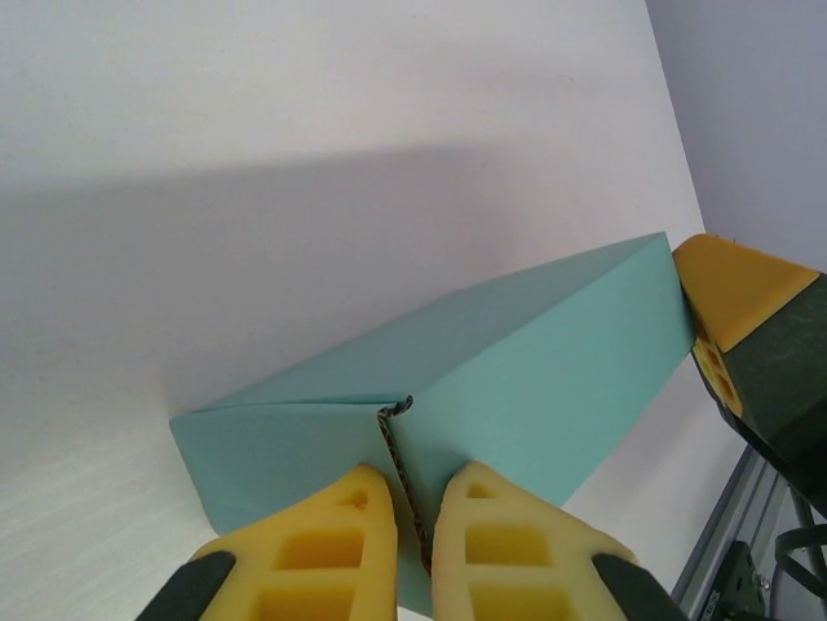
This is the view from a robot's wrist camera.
Tell me the horizontal and vertical moves to align the end effector with the paper box at (523, 374). (in centimeters)
Answer: right: 2 cm; up: 1 cm
What's the depth to the paper box at (523, 374) in centimeters?
Answer: 11 cm
